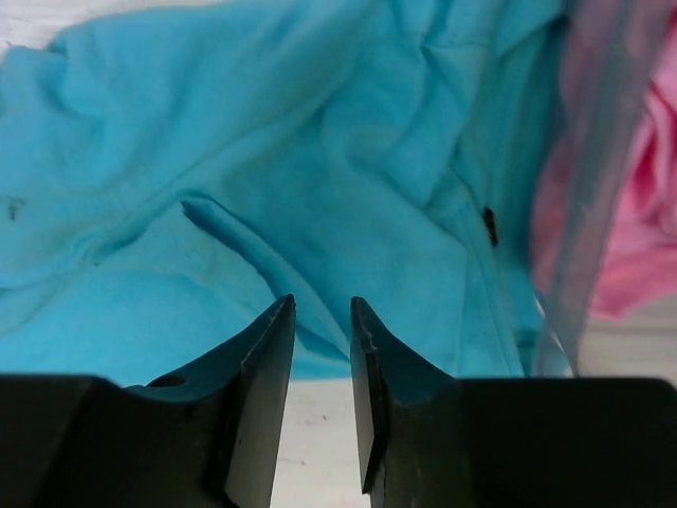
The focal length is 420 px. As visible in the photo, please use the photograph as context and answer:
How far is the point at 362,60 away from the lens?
0.16 m

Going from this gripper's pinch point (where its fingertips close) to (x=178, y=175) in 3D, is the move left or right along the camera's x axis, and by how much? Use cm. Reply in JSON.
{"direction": "left", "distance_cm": 6.1}

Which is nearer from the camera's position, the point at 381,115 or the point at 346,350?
the point at 381,115

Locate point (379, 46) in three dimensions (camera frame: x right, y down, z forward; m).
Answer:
(0.016, -0.084, 0.161)

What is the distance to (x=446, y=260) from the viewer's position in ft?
0.62

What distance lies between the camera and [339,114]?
0.17 meters

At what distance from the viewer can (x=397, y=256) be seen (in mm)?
196

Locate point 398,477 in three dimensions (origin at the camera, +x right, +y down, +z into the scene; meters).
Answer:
(0.009, 0.033, 0.063)

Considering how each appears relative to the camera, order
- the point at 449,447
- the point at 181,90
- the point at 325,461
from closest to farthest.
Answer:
the point at 449,447 < the point at 181,90 < the point at 325,461

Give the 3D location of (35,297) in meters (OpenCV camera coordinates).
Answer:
(-0.164, 0.020, 0.221)

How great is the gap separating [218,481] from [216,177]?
0.13m

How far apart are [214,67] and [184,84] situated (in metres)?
0.01

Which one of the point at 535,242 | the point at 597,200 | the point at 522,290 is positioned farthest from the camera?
the point at 522,290

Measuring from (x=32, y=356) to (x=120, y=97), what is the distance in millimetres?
163

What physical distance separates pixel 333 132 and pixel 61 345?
0.19m

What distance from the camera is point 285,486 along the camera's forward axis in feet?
0.90

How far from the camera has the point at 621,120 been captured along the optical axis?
9.3 centimetres

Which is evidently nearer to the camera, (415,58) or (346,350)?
(415,58)

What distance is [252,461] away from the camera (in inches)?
3.21

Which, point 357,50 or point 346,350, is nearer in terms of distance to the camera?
point 357,50

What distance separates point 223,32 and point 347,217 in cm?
8.8

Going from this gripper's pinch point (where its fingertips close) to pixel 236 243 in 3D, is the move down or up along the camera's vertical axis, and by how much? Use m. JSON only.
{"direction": "up", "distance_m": 0.024}

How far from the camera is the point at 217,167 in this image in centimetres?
16.9

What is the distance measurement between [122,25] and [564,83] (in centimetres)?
16.9

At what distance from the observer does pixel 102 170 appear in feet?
0.56

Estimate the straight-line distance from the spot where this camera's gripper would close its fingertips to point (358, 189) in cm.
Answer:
6.1

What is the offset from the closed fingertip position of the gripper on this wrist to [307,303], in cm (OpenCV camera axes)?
(-0.9, 0.4, 5.5)
